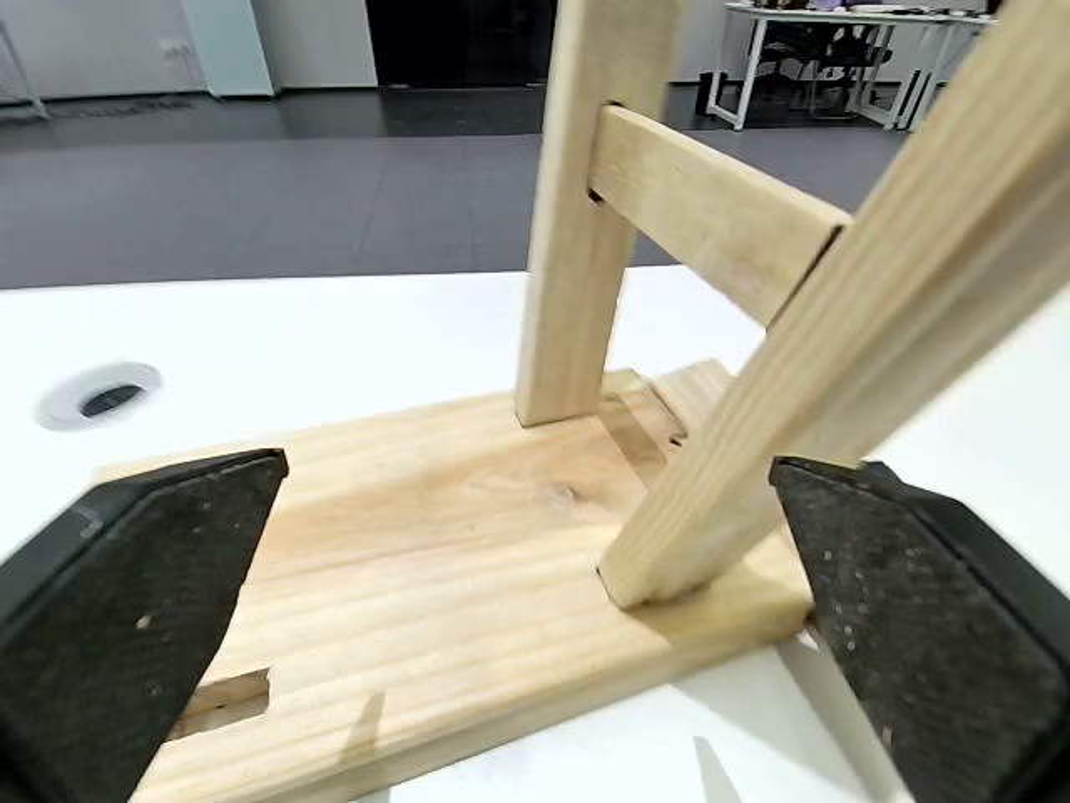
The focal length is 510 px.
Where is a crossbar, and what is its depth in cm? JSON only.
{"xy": [711, 201], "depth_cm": 12.6}
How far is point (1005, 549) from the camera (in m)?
0.058
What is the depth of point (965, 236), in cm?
7.1
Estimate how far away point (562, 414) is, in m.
0.245
